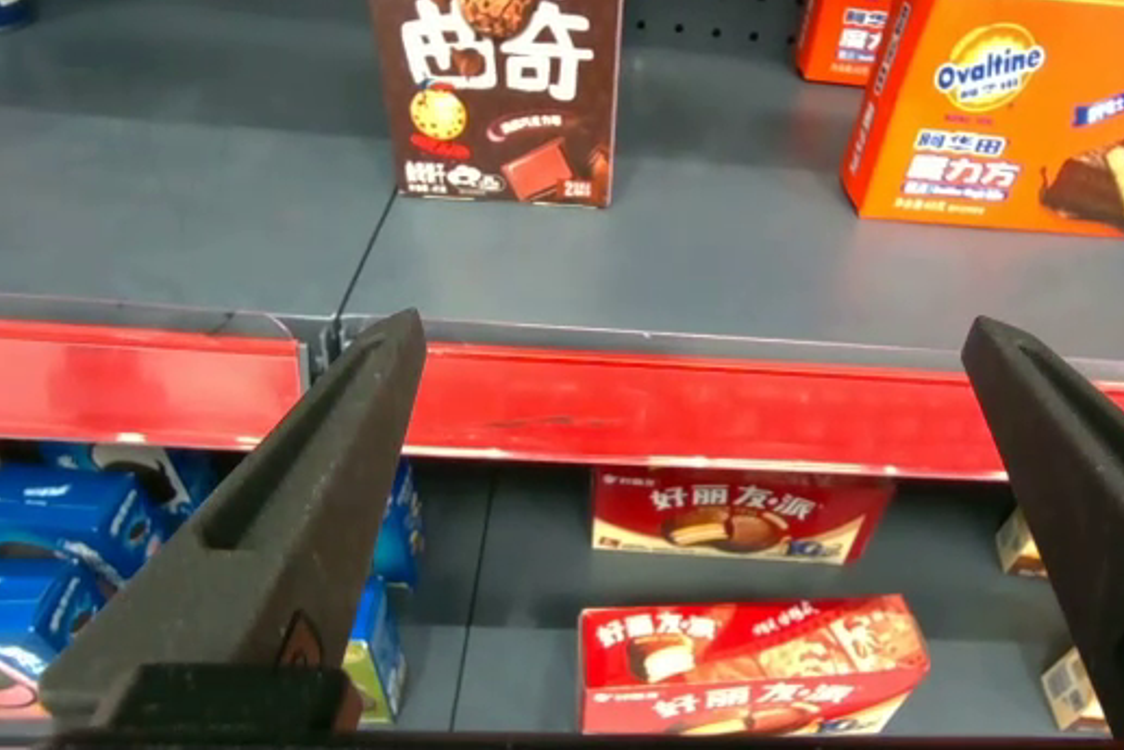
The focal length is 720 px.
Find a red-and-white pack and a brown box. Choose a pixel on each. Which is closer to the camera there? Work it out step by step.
Red-and-white pack: at (805, 666), depth ≈ 48.2 cm
Brown box: at (494, 33), depth ≈ 27.0 cm
Compare the depths: 27.0 < 48.2
Closer to the camera: brown box
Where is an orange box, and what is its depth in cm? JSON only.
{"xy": [1055, 120], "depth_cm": 29.9}
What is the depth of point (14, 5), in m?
0.385
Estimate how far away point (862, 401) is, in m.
0.260
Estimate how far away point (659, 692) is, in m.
0.472
